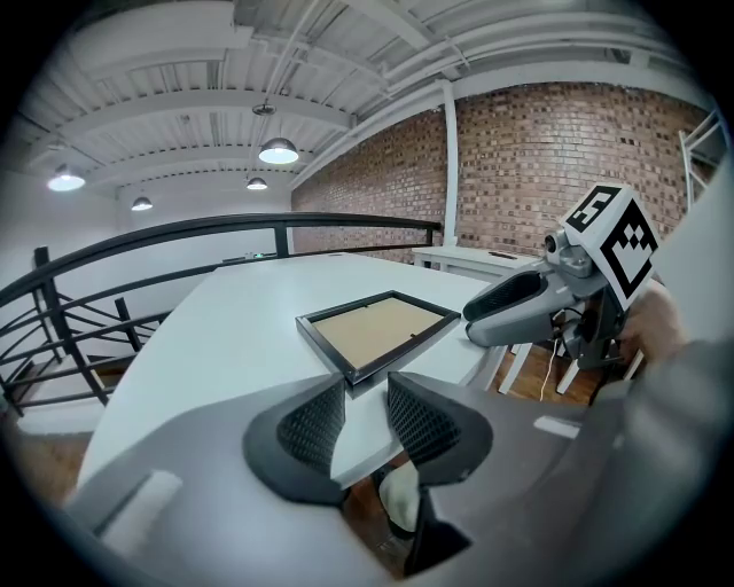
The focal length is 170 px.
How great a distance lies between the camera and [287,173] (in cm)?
488.1

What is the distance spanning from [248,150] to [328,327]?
5.08 m

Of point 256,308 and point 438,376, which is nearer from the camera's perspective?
point 438,376

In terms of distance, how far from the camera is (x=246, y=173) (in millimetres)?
4039

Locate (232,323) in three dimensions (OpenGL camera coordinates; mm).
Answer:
(-181, -45, -196)

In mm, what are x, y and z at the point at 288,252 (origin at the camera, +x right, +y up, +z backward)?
(-428, 206, -882)

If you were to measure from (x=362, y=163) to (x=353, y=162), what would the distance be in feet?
0.94

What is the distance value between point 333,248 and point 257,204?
3407mm

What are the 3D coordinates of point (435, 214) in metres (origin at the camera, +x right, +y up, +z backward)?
(0.799, 0.894, -1.872)

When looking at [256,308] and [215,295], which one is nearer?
[256,308]

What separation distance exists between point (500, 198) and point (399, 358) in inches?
74.45

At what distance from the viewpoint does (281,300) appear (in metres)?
0.28

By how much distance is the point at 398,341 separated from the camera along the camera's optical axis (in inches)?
5.80

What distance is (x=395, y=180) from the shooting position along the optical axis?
2178 millimetres

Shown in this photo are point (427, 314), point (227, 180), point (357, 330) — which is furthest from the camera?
point (227, 180)

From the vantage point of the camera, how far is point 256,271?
0.50 meters

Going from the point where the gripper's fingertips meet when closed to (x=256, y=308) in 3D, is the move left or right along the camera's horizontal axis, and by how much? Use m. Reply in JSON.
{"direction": "left", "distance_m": 0.181}

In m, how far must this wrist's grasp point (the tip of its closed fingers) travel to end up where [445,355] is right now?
0.07

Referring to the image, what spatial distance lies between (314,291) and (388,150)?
277.0 centimetres

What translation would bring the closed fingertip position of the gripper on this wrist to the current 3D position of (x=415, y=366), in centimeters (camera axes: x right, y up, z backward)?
(3.1, -0.8, -2.1)

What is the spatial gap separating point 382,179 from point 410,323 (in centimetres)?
275.9

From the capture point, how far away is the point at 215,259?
4048 mm

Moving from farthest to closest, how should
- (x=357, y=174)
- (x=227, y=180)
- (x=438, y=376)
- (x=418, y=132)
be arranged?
(x=227, y=180) > (x=357, y=174) > (x=418, y=132) > (x=438, y=376)

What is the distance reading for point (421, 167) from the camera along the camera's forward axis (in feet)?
6.04

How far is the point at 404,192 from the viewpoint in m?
2.12

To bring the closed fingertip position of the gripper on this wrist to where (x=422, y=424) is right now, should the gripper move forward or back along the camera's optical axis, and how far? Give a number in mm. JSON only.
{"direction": "back", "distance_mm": 39}

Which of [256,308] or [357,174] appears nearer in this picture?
[256,308]
